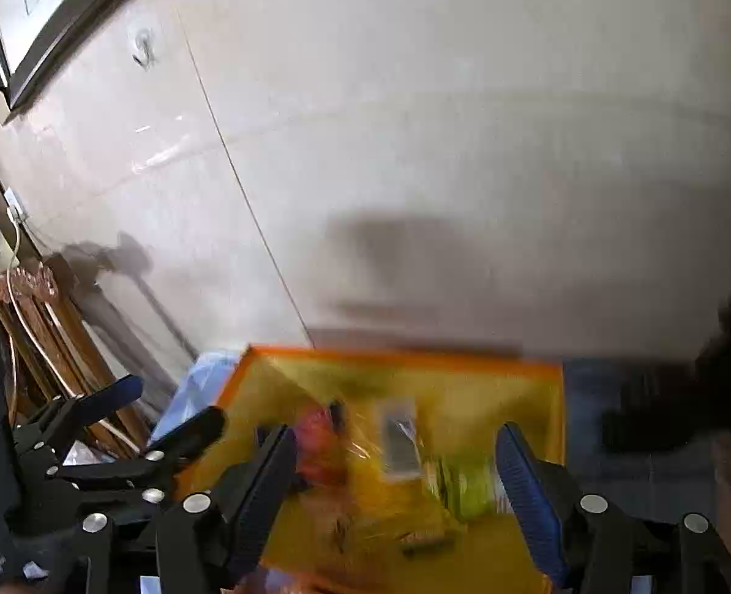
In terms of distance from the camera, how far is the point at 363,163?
318 mm

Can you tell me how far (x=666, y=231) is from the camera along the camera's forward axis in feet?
0.827

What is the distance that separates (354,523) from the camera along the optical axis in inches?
13.07

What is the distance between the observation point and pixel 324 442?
1.321 ft

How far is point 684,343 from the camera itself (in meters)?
0.311

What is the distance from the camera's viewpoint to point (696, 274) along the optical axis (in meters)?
0.260

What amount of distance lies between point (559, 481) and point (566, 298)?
0.307 metres

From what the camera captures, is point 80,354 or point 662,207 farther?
point 80,354

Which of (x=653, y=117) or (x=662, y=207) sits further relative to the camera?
(x=662, y=207)

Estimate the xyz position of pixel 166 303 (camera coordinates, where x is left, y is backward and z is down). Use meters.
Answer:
(0.334, -0.573, 0.004)

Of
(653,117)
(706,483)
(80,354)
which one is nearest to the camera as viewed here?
(653,117)

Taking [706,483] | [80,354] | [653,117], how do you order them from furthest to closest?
[80,354]
[706,483]
[653,117]

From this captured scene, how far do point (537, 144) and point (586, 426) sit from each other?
30.0cm

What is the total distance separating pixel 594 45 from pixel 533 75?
55 millimetres

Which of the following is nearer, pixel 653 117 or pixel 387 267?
pixel 653 117

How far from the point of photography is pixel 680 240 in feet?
0.821

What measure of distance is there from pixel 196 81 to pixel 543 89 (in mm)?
305

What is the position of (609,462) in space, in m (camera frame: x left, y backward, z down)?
(-0.259, -0.315, 0.173)

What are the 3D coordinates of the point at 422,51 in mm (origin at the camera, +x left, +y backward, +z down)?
(-38, -237, -184)

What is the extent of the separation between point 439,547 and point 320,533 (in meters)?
0.123

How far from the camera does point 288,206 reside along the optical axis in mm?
373

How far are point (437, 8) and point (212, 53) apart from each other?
7.90 inches

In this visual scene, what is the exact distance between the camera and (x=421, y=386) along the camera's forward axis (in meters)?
0.381
